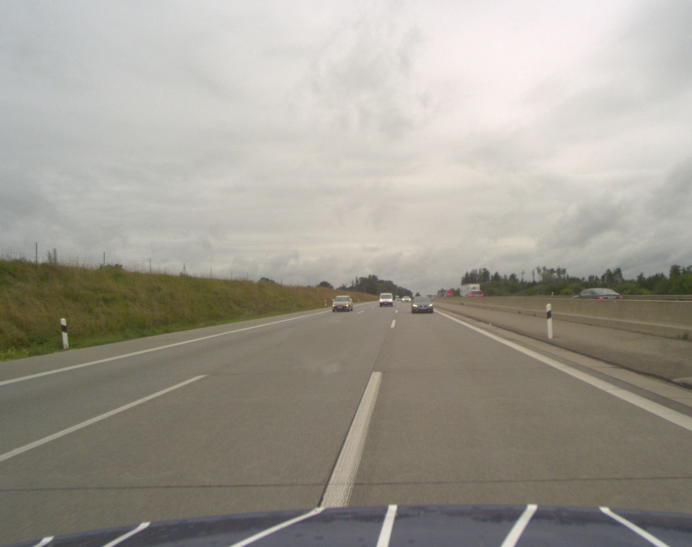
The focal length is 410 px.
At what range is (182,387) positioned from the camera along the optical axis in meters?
8.30

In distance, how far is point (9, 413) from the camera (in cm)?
703

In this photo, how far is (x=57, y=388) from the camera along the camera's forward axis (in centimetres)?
891

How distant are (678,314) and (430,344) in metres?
6.76

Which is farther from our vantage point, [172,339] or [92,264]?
[92,264]

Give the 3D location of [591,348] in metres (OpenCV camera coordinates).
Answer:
(6.60, 2.01, 10.28)

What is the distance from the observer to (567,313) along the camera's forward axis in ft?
51.1

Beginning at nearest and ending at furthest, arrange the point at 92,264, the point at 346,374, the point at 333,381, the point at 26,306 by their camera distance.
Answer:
the point at 333,381 < the point at 346,374 < the point at 26,306 < the point at 92,264

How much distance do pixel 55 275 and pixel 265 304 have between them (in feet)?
79.0

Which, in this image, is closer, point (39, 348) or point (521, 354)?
point (521, 354)

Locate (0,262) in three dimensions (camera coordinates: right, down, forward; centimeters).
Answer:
(-1649, -42, 2224)

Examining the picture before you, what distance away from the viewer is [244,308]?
1601 inches

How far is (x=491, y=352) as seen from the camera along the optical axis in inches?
426

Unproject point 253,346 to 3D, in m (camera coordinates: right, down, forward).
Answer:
(-3.08, 2.54, 14.52)

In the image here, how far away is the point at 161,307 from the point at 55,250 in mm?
6265

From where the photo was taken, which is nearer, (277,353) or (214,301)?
(277,353)

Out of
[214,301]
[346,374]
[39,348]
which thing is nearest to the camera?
[346,374]

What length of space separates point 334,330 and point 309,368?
32.8 ft

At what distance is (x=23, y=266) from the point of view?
75.2 ft

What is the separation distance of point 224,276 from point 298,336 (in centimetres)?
3151

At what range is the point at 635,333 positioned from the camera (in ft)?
34.9

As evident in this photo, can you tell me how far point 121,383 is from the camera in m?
9.07

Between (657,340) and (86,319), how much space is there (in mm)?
23400
